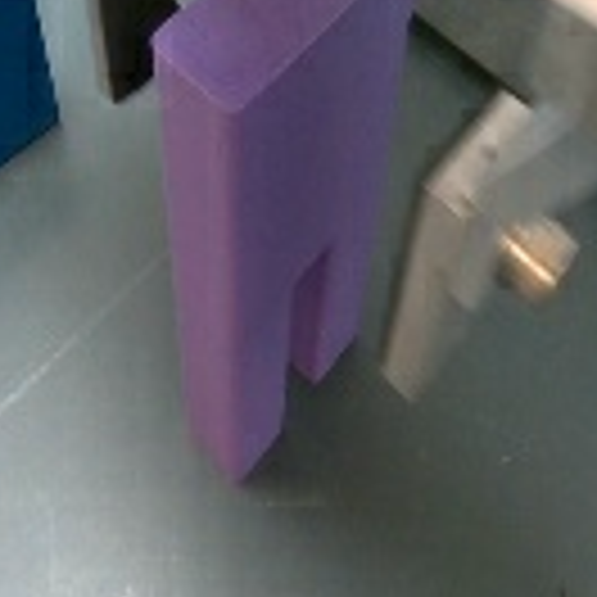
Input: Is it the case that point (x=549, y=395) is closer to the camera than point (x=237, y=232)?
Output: nope
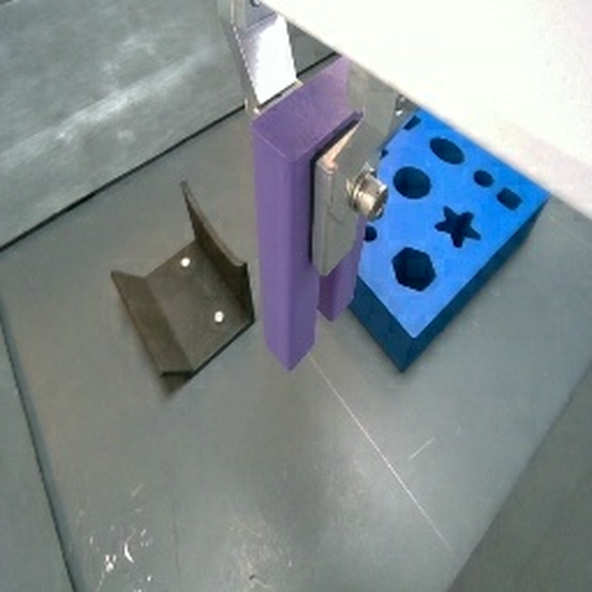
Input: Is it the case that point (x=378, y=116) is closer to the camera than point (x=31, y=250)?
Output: yep
